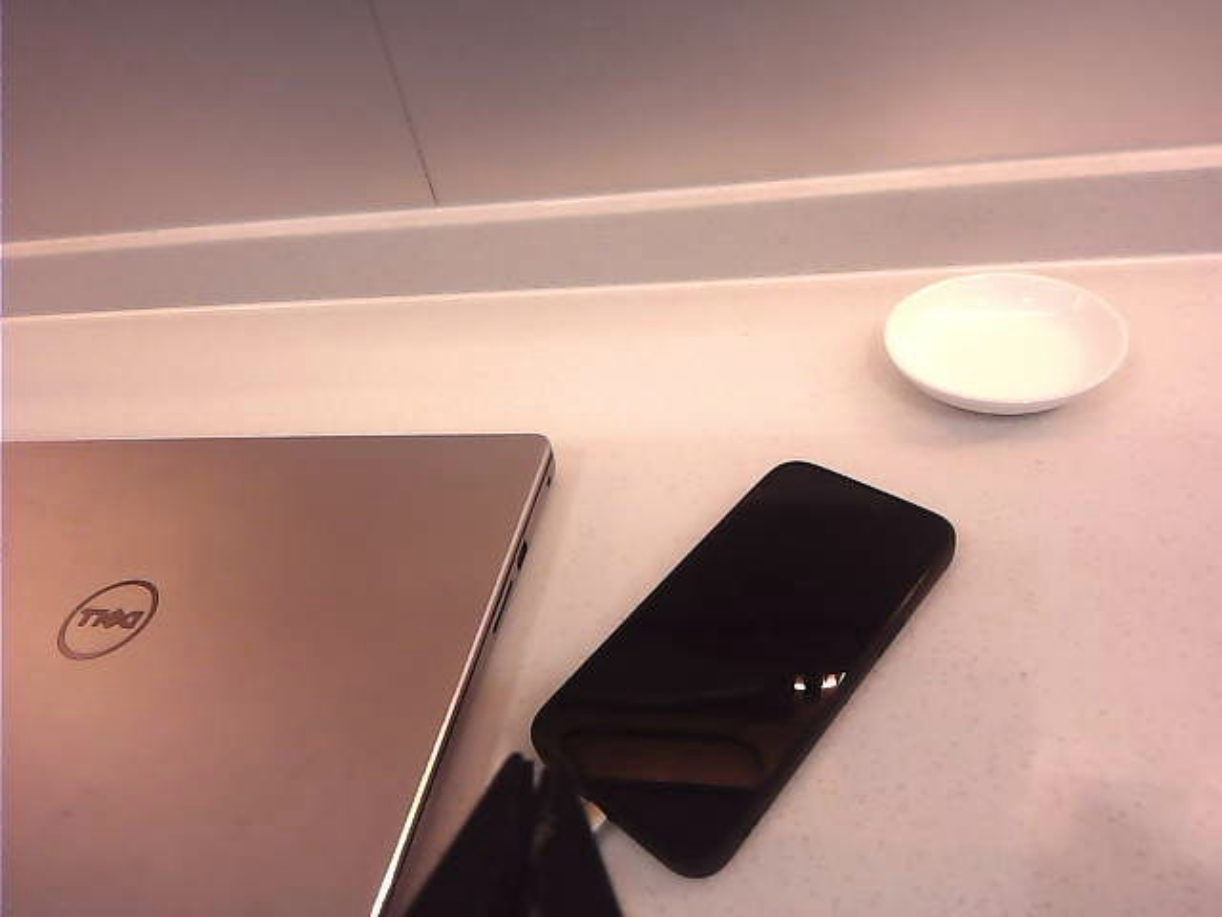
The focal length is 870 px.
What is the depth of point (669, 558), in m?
0.359
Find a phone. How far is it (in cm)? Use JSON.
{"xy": [690, 717], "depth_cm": 29.1}
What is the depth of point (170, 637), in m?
0.343
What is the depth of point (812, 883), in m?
0.254
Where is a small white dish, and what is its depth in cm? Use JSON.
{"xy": [986, 342], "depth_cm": 41.9}
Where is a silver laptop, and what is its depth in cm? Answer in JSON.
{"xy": [249, 621], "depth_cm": 34.2}
